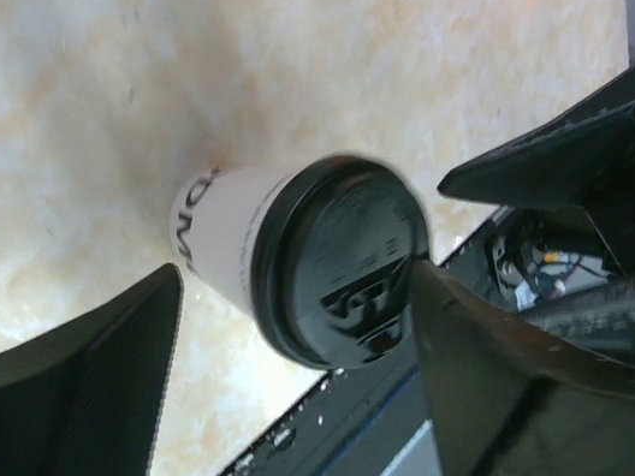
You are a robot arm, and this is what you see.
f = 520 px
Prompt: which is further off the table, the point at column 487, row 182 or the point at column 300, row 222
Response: the point at column 487, row 182

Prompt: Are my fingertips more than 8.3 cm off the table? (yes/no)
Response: yes

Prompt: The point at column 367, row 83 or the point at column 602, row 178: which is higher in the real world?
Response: the point at column 602, row 178

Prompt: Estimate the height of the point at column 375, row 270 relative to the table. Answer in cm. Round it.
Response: 12 cm

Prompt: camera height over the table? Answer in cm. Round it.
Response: 26 cm

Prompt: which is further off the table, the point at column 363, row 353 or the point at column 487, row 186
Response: the point at column 487, row 186

